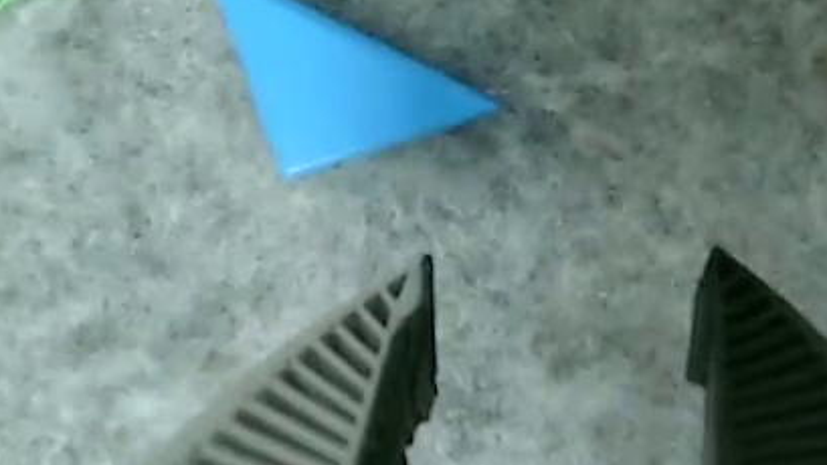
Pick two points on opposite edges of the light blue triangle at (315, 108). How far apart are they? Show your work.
Real span ≈ 2.4 cm
Edge pixels: (283, 173), (356, 28)
Apparent span = √((356 − 283)² + (173 − 28)²) = 162 px
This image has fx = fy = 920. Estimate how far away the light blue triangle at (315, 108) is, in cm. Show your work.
Distance from the camera = focal length × real span ÷ apparent span = 920 × 2.4 ÷ 162 = 13.6 cm
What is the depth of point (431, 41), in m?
0.14
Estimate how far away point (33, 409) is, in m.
0.15
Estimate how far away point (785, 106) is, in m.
0.14
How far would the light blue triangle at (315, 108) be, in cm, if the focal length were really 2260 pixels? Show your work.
Distance from the camera = focal length × real span ÷ apparent span = 2260 × 2.4 ÷ 162 = 33.5 cm
